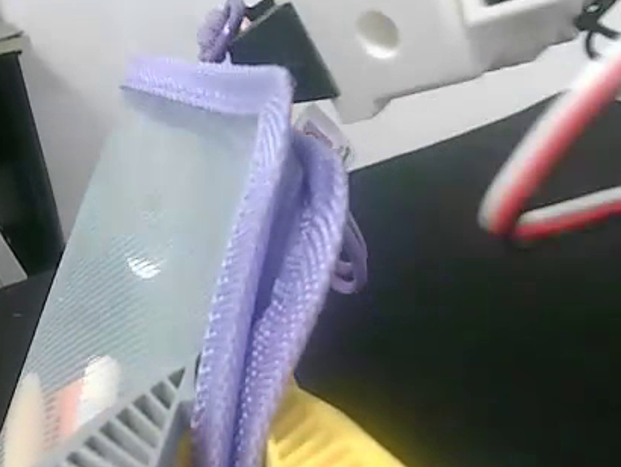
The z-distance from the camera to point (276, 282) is 11 cm.
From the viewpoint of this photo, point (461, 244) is 44 cm away.
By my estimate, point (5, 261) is 77 cm from the camera.
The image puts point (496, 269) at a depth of 42 cm.
